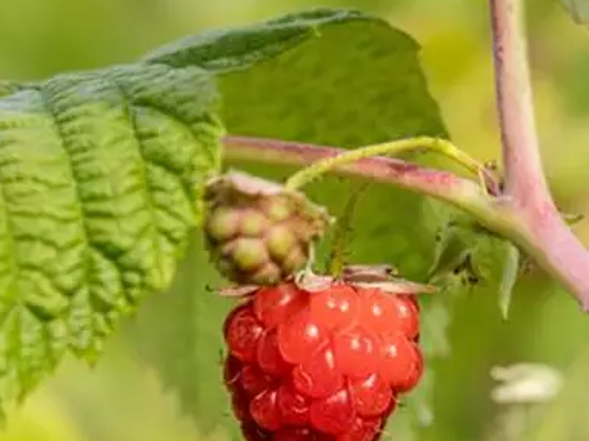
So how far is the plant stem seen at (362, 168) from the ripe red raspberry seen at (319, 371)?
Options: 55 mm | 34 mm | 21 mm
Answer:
21 mm
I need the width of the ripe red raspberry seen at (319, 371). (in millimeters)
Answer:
19 mm
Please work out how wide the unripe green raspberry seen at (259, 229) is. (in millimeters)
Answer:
11 mm
